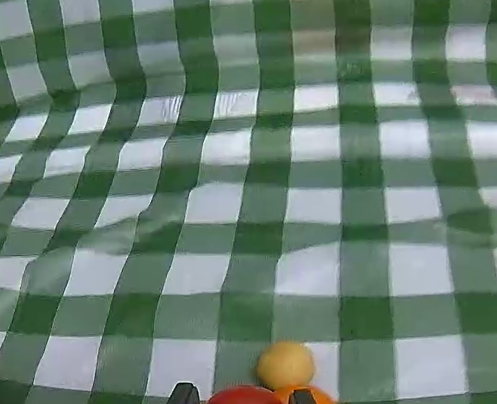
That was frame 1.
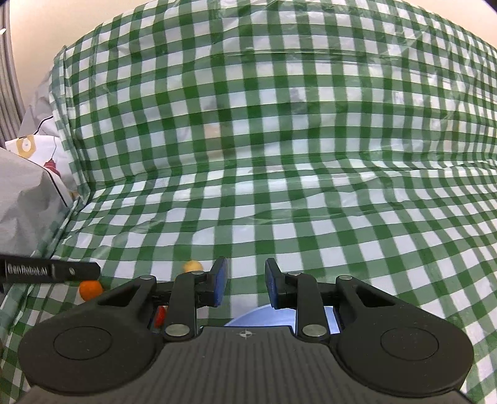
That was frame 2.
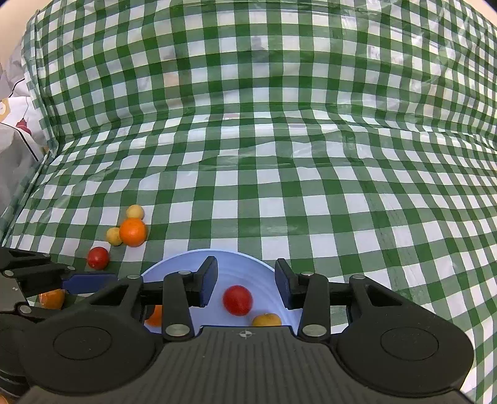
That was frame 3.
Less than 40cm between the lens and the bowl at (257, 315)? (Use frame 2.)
Yep.

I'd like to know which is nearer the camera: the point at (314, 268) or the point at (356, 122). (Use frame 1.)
The point at (314, 268).

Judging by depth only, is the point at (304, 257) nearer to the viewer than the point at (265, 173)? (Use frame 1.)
Yep.

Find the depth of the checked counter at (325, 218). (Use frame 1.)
32.9cm.

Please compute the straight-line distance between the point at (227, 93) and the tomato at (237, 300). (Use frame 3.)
39.9cm.

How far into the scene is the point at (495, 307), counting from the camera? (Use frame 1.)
26.4cm.

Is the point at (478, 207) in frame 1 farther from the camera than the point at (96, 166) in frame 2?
Nope.

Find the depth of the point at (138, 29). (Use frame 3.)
32.3cm.

